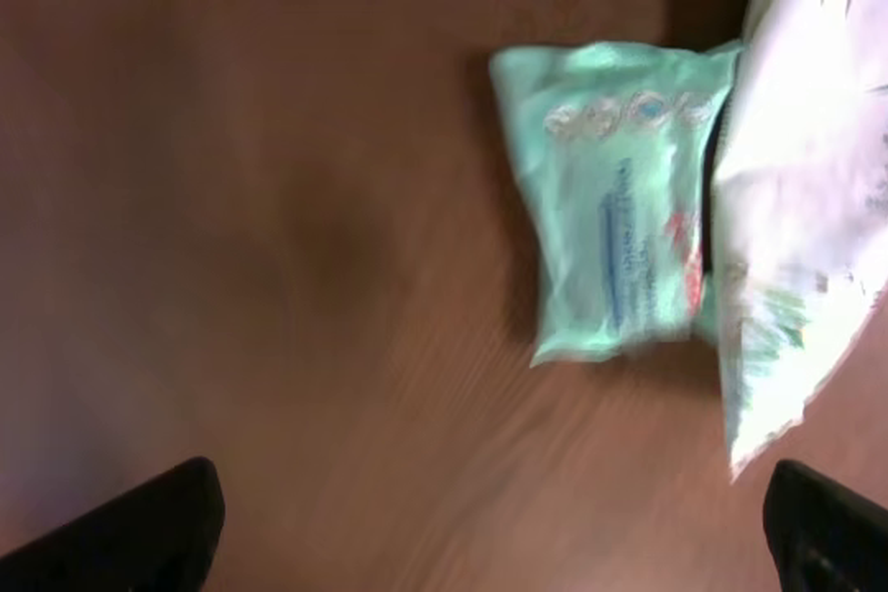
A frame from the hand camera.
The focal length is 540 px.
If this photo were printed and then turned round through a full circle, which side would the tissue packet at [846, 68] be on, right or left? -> Right
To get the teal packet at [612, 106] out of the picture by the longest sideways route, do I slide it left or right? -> Left
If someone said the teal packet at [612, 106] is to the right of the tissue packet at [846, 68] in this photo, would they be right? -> No
